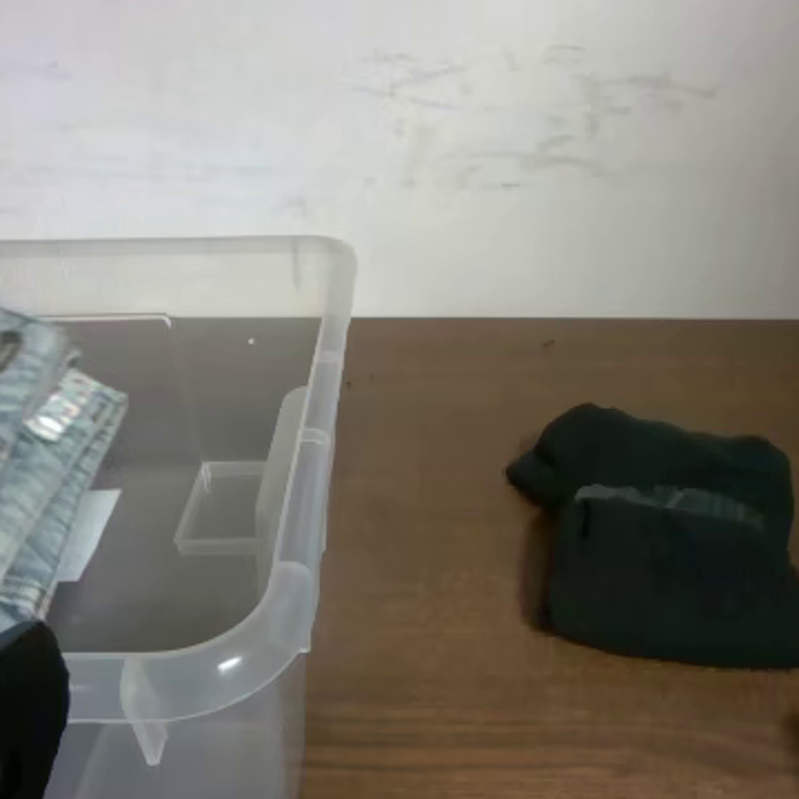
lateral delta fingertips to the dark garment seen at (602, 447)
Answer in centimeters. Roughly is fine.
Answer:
10 centimeters to the right, more or less.
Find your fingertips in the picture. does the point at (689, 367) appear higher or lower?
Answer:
In the picture, the point at (689, 367) appears higher than the fingertips.
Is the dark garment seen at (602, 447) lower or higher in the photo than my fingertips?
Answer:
The dark garment seen at (602, 447) is higher in the photo.
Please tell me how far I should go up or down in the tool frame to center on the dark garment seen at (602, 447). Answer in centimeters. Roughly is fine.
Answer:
Move the gripper 11 centimeters down.
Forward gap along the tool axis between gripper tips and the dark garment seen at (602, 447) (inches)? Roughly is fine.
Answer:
The dark garment seen at (602, 447): 11 inches.
